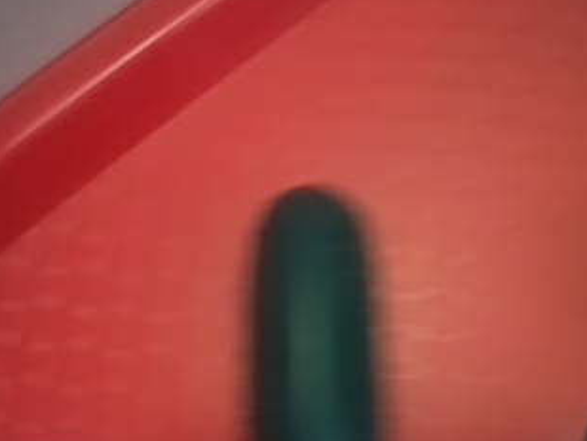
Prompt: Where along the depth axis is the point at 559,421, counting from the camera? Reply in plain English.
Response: From the viewpoint of this photo, the point at 559,421 is 0.116 m away.

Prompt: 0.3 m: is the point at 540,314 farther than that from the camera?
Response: No

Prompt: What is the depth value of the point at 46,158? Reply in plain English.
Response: The distance from the camera to the point at 46,158 is 0.125 m.

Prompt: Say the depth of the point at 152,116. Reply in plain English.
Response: The distance between the lens and the point at 152,116 is 0.133 m.

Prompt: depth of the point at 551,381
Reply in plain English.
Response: The camera is separated from the point at 551,381 by 0.118 m.

